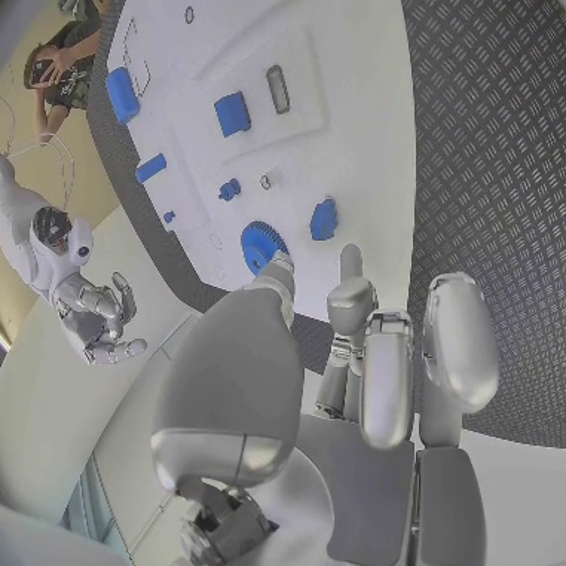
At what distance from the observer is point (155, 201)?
29.0 centimetres

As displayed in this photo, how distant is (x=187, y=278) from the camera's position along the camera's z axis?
449mm

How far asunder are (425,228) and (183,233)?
34.5cm

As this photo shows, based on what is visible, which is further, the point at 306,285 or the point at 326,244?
the point at 306,285

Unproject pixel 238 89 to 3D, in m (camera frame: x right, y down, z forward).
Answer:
(-0.035, -0.110, 0.121)

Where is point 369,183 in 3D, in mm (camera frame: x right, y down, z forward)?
(52, -51, 114)

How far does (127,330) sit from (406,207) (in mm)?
1759

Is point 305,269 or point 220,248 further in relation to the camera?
point 220,248

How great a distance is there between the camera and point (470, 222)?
8.7 cm

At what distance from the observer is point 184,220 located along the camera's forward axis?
27.1cm

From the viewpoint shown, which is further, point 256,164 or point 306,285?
point 306,285

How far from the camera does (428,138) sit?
0.08 meters

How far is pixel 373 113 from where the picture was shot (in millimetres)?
89

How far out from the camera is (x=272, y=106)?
0.12 m

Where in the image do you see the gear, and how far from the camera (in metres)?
(262, 245), 0.196 metres

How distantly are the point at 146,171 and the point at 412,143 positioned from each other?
0.26 metres

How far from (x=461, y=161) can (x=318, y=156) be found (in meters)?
0.09

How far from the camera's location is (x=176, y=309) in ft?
5.95
